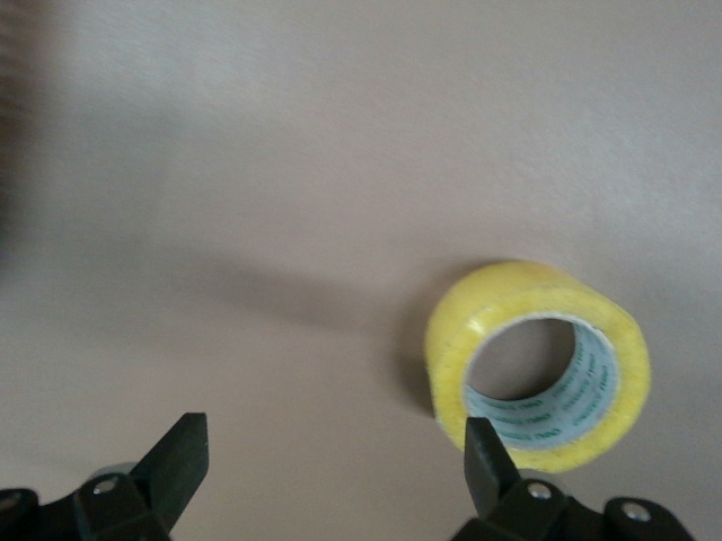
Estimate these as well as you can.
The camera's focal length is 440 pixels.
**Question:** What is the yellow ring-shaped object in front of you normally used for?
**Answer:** It is normally used for sealing packages or sticking things together.

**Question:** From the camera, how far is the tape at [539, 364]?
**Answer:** about 26.5 cm

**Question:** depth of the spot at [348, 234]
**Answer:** about 25.3 cm

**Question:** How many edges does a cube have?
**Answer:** Twelve edges

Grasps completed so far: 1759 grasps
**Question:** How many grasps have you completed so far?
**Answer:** I have completed 1759 grasps so far.

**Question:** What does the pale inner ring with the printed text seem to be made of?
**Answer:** It seems to be made of cardboard.

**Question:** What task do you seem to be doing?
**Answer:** Picking up a roll of tape

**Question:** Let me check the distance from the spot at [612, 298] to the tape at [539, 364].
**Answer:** about 5.7 cm

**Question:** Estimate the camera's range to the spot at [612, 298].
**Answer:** about 25.4 cm

